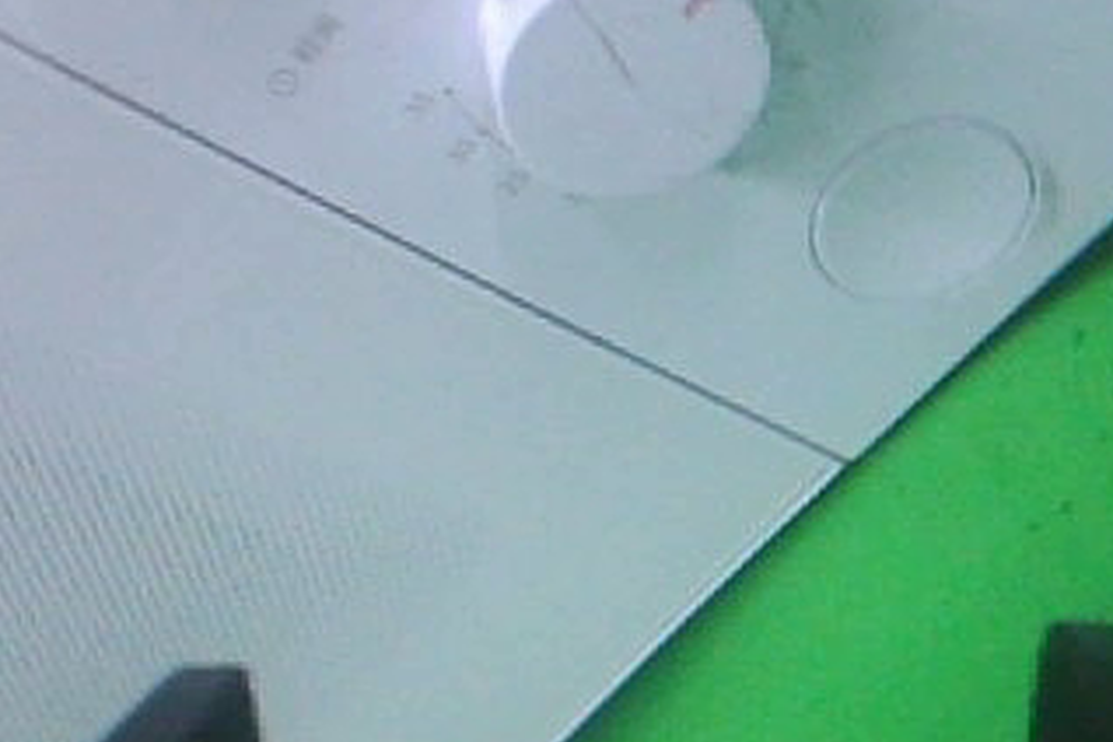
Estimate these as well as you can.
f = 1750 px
For a 1 centimetre opening, is the flat round button narrow enough? Yes or no?
Answer: no
